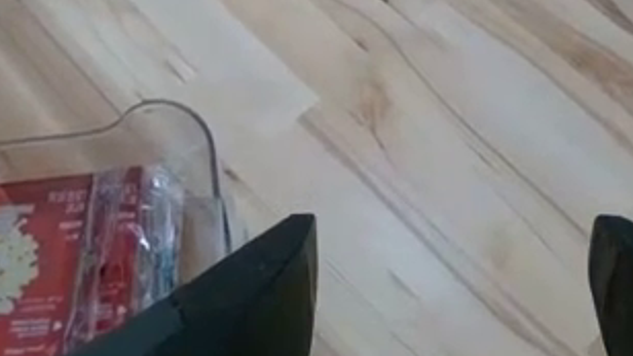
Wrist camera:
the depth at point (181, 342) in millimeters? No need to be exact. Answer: 68 mm
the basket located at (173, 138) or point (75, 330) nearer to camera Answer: Point (75, 330)
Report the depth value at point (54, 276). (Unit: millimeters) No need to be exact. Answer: 353 mm
